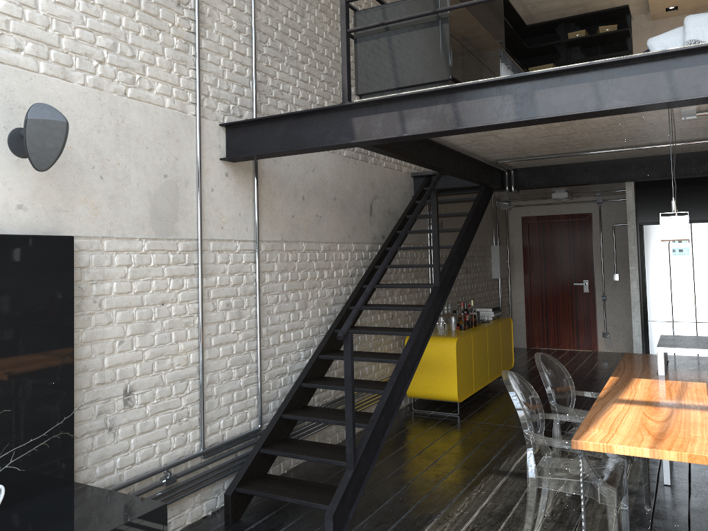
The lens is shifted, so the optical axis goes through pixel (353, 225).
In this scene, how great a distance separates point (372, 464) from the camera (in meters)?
3.81

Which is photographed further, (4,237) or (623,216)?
(623,216)

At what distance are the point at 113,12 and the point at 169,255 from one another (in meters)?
1.40

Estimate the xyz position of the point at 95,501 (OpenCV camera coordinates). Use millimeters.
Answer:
(-1126, 1199, 2660)

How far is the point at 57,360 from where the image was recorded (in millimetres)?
2866

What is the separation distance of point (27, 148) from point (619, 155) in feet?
16.4

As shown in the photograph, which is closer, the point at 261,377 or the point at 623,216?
the point at 261,377

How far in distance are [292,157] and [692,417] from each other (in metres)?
3.18

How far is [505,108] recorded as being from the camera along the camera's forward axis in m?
3.22

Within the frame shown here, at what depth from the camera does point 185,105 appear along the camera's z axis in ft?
12.6

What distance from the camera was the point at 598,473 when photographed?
10.1ft

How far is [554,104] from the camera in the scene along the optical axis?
310 cm

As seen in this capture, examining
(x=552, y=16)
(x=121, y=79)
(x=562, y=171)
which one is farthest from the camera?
(x=552, y=16)

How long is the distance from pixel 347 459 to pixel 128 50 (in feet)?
8.74

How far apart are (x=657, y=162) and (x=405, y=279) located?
8.95 feet

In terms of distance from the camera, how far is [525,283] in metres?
10.3

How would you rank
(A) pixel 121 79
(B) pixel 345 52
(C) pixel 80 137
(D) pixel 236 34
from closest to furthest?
(C) pixel 80 137, (A) pixel 121 79, (B) pixel 345 52, (D) pixel 236 34

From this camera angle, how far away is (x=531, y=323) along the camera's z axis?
10279 mm

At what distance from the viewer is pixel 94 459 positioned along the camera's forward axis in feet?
10.2

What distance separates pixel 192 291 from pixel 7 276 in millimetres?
1251

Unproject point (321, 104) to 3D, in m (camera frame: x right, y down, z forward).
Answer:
(-0.28, -1.04, 5.25)

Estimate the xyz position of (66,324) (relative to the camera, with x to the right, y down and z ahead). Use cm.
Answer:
(-137, 47, 292)

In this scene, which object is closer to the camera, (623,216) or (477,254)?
(477,254)
